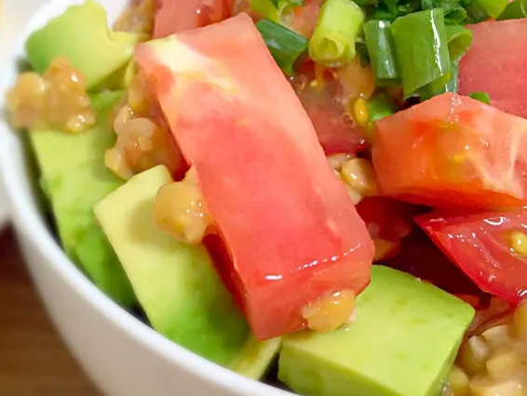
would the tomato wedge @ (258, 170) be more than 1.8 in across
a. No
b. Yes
a
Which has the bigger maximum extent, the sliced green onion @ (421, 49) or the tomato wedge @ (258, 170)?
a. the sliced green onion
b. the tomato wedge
b
